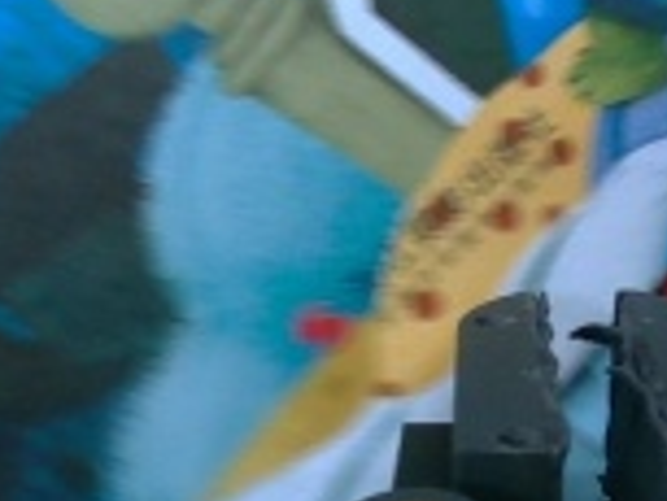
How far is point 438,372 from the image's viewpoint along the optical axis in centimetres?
11.5

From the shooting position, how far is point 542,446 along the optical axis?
0.070 m

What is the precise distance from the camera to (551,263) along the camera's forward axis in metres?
0.120

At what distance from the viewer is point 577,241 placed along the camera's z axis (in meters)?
0.120

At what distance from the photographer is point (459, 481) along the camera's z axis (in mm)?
70

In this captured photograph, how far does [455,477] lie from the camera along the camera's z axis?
0.232 feet

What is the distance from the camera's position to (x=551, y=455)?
0.069 metres

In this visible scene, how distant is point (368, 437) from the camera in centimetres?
10.9
